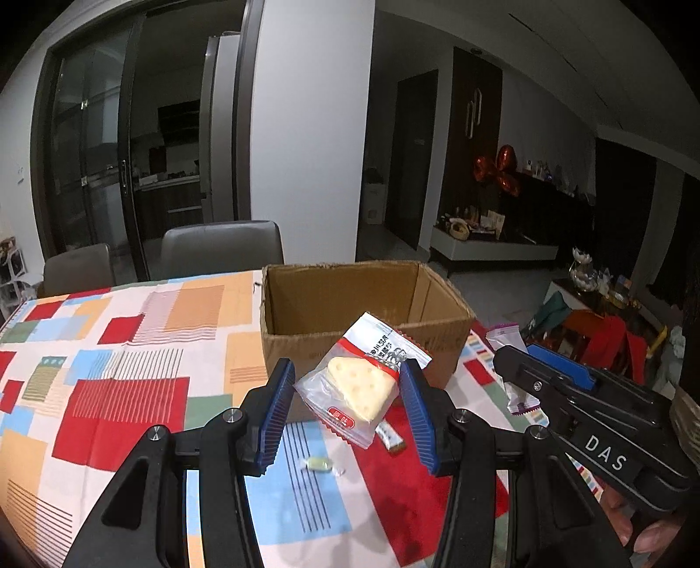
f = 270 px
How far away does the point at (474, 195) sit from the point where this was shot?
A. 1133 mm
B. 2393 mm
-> B. 2393 mm
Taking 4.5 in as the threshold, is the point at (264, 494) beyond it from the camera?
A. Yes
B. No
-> A. Yes
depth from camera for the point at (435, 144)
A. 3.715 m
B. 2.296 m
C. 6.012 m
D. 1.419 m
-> B. 2.296 m
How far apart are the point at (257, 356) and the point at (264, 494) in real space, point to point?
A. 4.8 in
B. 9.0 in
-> B. 9.0 in
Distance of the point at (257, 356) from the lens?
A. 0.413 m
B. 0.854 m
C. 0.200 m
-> A. 0.413 m
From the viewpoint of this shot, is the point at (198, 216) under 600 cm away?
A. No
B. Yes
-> B. Yes
